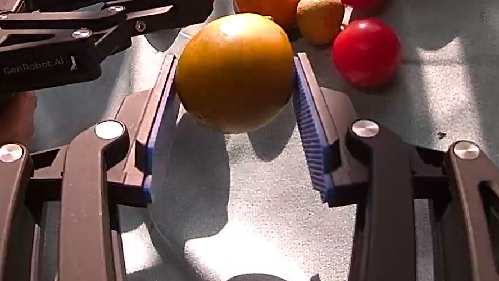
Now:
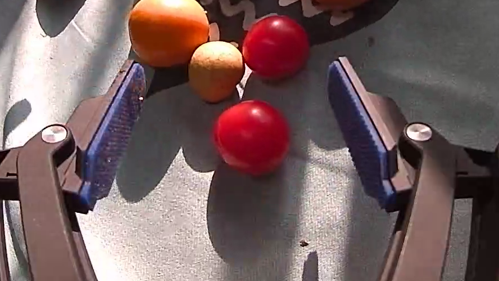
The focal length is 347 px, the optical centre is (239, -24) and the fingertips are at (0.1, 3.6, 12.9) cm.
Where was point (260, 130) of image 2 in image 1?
[373, 39]
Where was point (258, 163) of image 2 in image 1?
[379, 69]
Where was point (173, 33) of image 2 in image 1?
out of view
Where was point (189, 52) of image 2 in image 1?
[294, 6]
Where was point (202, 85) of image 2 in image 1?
[311, 26]
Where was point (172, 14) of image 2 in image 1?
out of view
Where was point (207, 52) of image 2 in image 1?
out of view
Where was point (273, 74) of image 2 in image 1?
[368, 4]
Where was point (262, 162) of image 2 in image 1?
[383, 67]
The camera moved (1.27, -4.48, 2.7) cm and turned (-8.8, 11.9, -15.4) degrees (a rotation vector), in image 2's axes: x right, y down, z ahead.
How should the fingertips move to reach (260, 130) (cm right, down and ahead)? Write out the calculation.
Match in image 1: (373, 39)
Lens distortion: large, but it has little effect on this depth
Corrected for the turn = (373, 39) rotated by (8.8, -11.9, 15.4) degrees = (281, 5)
Shift in y = 5 - 130 = -125 px
Pixels from centre = 5 - (-24) = 29 px
Depth = (focal length * move down - pixels from centre * move ahead) / shift = (347 * (-4.48) - 29 * 2.7) / (-125) = (-1554.56 - 78.3) / (-125) = -1632.86 / (-125) = 13.1 cm
Right of the camera: about 0.9 cm
Down from the camera: about 6.2 cm
From the fingertips = (right, down, depth) - fingertips = (0.9, 6.2, 13.1) - (0.1, 3.6, 12.9) = (0.8, 2.6, 0.2) cm
Would closing now pinch that exact spot? no
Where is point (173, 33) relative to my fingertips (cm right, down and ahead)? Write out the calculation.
Match in image 1: out of view, so can't triangulate
Depth by eye: about 15.4 cm
Right of the camera = (x - centre x) * depth / focal length = (173 - 239) * 15.4 / 347 = -2.9 cm
Down from the camera = (y - centre y) * depth / focal length = (33 - (-24)) * 15.4 / 347 = 2.5 cm
From the fingertips = (right, down, depth) - fingertips = (-2.9, 2.5, 15.4) - (0.1, 3.6, 12.9) = (-3.0, -1.1, 2.5) cm
Would closing now pinch that exact spot? no
